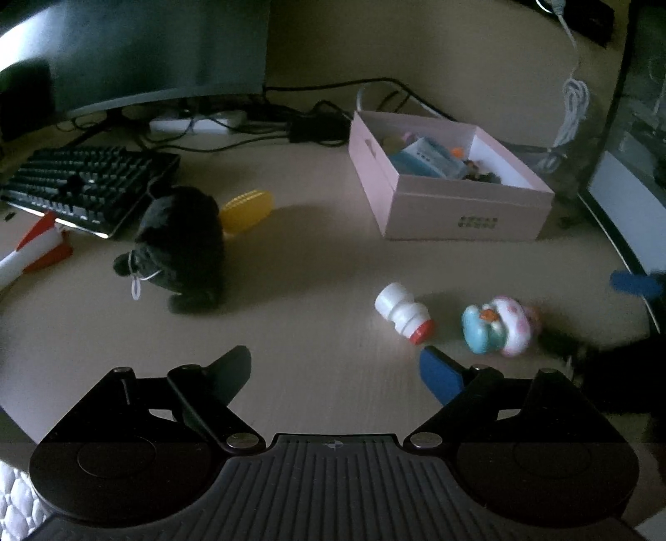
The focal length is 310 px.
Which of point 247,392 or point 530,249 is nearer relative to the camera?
point 247,392

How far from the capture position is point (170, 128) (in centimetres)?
45.9

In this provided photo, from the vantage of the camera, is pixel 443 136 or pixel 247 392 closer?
pixel 247 392

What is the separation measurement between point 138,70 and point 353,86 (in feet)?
1.148

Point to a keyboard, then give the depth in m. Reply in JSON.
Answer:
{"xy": [83, 183], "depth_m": 0.292}

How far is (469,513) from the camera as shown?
0.122ft

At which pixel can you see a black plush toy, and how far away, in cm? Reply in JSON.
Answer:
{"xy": [182, 246], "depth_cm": 18.7}

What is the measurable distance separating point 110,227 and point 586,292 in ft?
1.702

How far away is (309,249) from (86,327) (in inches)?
8.25

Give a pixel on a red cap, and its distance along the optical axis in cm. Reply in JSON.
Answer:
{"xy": [422, 331], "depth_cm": 19.2}

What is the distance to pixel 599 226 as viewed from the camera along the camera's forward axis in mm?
364

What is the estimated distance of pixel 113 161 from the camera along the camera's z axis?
303 mm

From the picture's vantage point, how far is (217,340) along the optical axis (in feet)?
0.665

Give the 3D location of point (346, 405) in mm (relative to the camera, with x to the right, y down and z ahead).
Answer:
(7, 80, 179)

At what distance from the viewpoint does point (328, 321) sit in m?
0.222

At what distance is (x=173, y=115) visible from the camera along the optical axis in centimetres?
45.8

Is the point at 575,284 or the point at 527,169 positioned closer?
the point at 575,284

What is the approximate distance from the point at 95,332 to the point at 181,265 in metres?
0.103

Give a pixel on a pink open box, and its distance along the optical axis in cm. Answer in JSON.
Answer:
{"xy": [458, 207], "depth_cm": 26.9}

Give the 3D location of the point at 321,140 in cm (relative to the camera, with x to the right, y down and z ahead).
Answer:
(-2.1, -20.6, 44.2)

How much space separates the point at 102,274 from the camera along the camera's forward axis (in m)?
0.232
